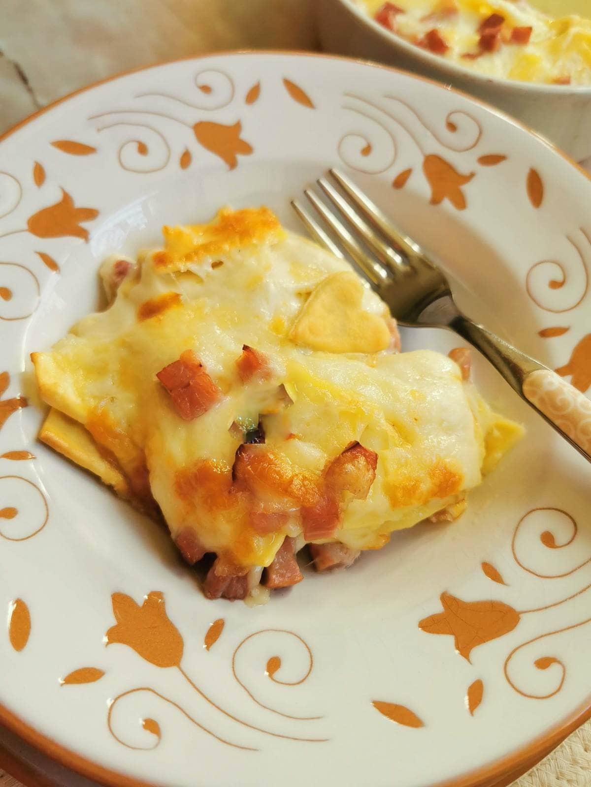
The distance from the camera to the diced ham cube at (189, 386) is 35 centimeters.
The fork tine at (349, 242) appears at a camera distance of 43 centimeters.
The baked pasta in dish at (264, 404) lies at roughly 36 centimeters from the camera.
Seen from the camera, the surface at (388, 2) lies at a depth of 51 centimeters.
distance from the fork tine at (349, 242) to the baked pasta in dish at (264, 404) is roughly 10 centimeters
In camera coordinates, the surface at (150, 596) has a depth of 34 centimeters.
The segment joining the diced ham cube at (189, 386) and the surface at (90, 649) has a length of 9 centimeters.
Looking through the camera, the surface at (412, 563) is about 37 centimeters away.
